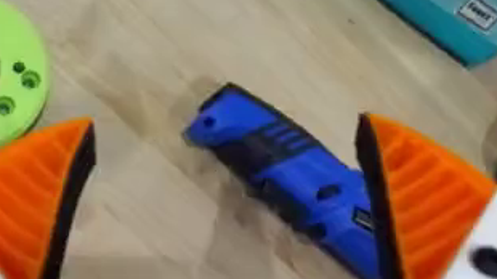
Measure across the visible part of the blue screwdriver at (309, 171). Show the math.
Real size ~ 4.8 cm
Edge pixels: (278, 212), (326, 150)
Size in the image = sqrt((326 - 278)**2 + (212 - 150)**2) = 78 px
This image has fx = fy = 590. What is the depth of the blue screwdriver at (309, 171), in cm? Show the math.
Depth = focal length * real size / size in the image = 590 * 4.8 / 78 = 36.3 cm
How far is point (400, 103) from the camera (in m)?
0.437
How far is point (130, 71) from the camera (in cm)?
35.4
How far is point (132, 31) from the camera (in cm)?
36.0
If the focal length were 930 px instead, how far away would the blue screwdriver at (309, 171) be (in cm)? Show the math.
Depth = focal length * real size / size in the image = 930 * 4.8 / 78 = 57.2 cm
